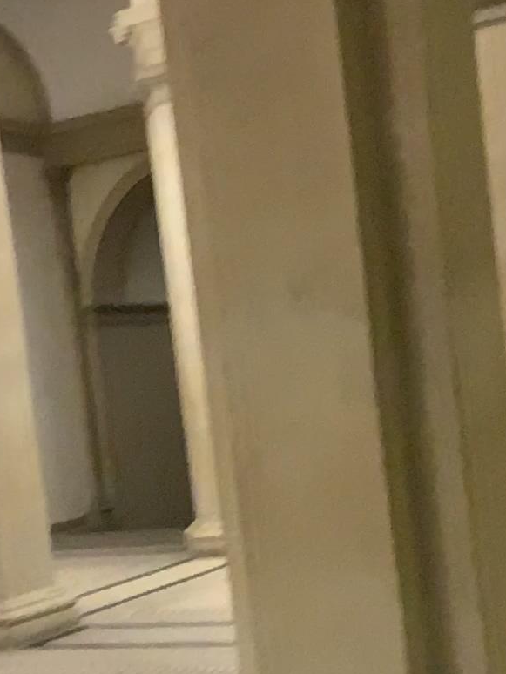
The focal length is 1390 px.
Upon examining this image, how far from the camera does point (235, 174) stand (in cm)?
445

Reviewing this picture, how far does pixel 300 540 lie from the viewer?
438 centimetres

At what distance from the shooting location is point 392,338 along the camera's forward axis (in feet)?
14.2

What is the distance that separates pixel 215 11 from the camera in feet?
14.6

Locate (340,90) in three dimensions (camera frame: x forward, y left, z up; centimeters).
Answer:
(431, -26, 75)

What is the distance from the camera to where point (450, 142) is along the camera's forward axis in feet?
14.9

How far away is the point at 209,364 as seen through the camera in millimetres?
4531

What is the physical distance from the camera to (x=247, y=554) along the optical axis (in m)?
4.49

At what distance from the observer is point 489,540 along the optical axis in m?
4.41

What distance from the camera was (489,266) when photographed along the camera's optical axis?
184 inches

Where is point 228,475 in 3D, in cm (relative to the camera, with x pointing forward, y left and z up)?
(453, 8, -45)
